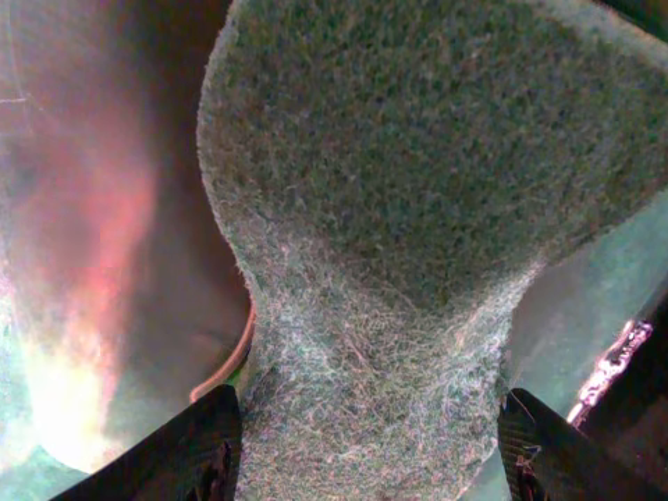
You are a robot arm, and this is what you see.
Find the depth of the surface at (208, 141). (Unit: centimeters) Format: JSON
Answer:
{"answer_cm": 7.4}
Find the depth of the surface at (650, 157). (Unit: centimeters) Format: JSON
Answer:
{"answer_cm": 6.3}
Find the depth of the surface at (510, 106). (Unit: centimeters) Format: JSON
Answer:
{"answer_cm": 6.1}
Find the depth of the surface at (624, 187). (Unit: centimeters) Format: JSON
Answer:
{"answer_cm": 6.6}
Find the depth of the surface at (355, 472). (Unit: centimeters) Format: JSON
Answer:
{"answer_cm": 9.8}
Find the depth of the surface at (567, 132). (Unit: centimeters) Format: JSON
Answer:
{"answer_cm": 6.2}
